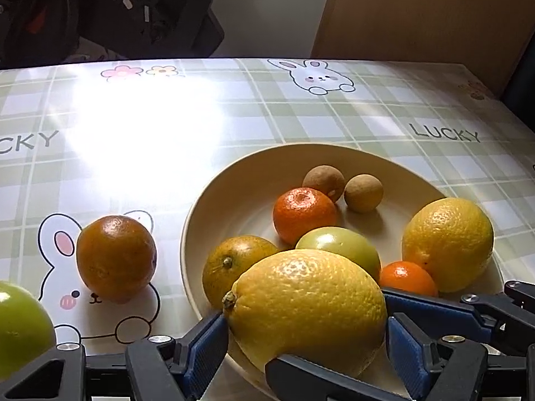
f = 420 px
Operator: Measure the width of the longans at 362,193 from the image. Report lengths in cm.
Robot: My estimate is 3 cm.
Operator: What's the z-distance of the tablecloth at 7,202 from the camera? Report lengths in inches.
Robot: Roughly 9 in from the viewpoint.
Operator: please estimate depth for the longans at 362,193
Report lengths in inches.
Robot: That's 11 in.
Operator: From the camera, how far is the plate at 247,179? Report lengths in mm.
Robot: Looks like 260 mm.
